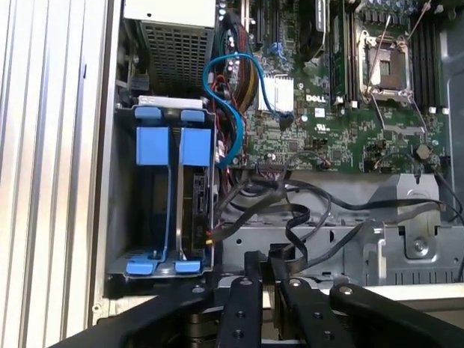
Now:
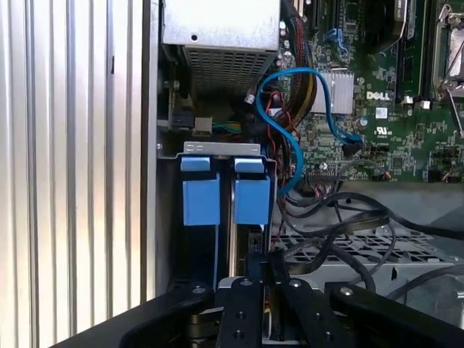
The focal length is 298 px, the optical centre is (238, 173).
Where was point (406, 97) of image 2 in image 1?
[337, 98]
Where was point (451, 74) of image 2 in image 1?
[374, 83]
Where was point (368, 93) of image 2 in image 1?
[307, 96]
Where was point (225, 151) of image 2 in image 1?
[174, 105]
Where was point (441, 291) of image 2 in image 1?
[365, 236]
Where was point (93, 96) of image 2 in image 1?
[66, 95]
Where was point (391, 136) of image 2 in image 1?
[329, 132]
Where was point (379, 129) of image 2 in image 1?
[318, 125]
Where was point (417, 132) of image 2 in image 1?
[351, 129]
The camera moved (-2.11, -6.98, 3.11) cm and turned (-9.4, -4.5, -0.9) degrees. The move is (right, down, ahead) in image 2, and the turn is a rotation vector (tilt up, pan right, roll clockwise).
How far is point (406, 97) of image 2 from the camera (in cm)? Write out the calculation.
Same point in image 1: (337, 98)
Lens distortion: small
With the camera's turn undone = (337, 98) rotated by (9.4, 4.5, 0.9) degrees = (372, 42)
Shift in y = 42 - 97 = -55 px
Pixels from centre = 42 - 173 = -131 px
Depth = (focal length · move down - pixels from centre · move ahead) / shift = (298 · (-6.98) - (-131) · 3.11) / (-55) = (-2080.04 - (-407.41)) / (-55) = -1672.63 / (-55) = 30.4 cm
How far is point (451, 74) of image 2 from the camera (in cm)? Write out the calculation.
Same point in image 1: (374, 83)
Lens distortion: small
With the camera's turn undone = (374, 83) rotated by (9.4, 4.5, 0.9) degrees = (416, 24)
Shift in y = 24 - 74 = -50 px
Pixels from centre = 24 - 173 = -149 px
Depth = (focal length · move down - pixels from centre · move ahead) / shift = (298 · (-6.98) - (-149) · 3.11) / (-50) = (-2080.04 - (-463.39)) / (-50) = -1616.65 / (-50) = 32.3 cm
